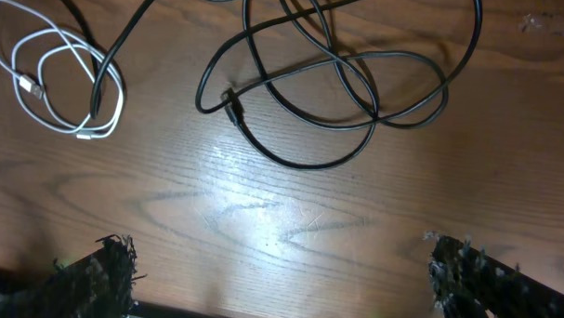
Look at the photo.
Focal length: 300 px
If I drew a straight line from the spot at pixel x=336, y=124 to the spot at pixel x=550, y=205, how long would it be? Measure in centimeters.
Just about 24.7 centimeters.
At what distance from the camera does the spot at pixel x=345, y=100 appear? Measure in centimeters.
The depth is 30.7 centimeters.
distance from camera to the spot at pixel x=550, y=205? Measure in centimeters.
Estimated at 32.8 centimeters.
